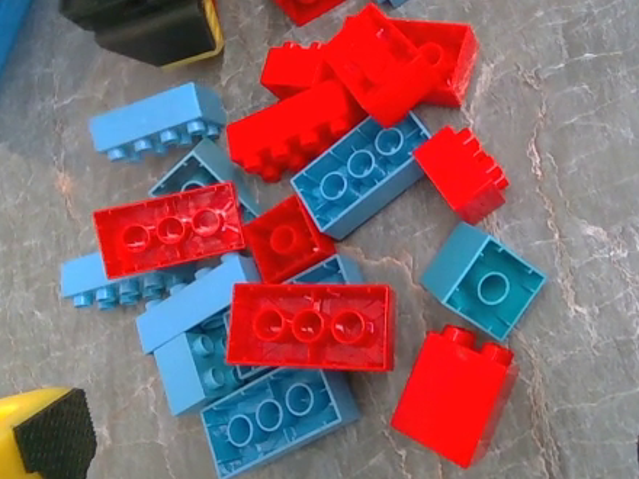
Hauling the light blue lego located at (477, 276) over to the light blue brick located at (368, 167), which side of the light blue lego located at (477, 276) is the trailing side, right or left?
right

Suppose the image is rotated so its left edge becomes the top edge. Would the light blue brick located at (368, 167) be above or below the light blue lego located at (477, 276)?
above

